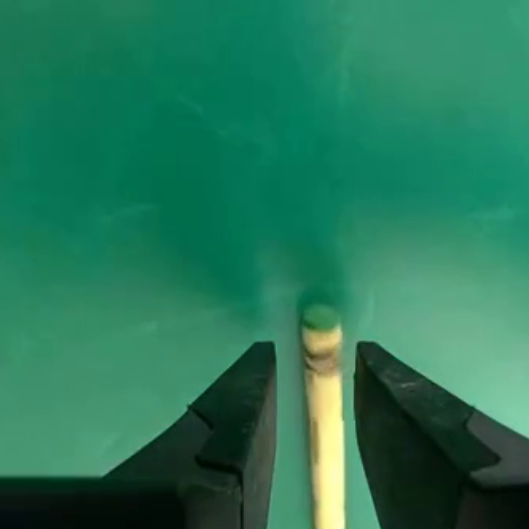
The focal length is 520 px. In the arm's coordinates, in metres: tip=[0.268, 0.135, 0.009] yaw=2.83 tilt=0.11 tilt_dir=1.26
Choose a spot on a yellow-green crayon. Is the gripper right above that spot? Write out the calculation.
Yellow-green crayon: pixel (322, 431)
Spot straight below the gripper: (324, 357)
Offset right in the picture ≈ 0.000 m
Offset up in the picture ≈ -0.021 m
Picture right, in the arm's axes = (cos(yaw), sin(yaw)) = (cos(2.83), sin(2.83)) = (-0.952, 0.307)
Picture up, in the arm's axes = (-sin(yaw), cos(yaw)) = (-0.307, -0.952)
Move = offset right × picture right + offset up × picture up = 0.000 × (-0.952, 0.307) + (-0.021) × (-0.307, -0.952) = (0.006, 0.020) m
New position = tip + move = (0.268, 0.135) + (0.006, 0.020) = (0.274, 0.155) m
Length of the move = √(0.006² + 0.020²) = 0.021 m
Lined up (within 0.02 m)? 0.021 ≥ 0.02, so no
